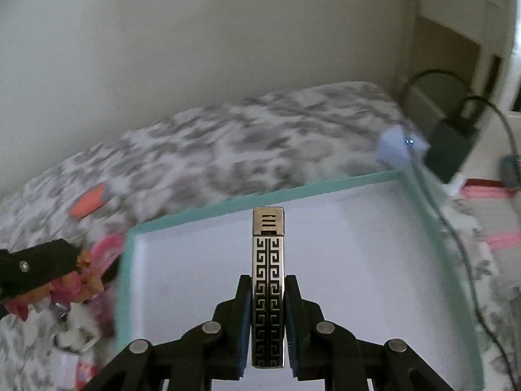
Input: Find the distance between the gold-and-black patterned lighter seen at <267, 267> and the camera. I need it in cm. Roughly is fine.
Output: 11 cm from the camera.
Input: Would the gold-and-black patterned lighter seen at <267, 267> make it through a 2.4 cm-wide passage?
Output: yes
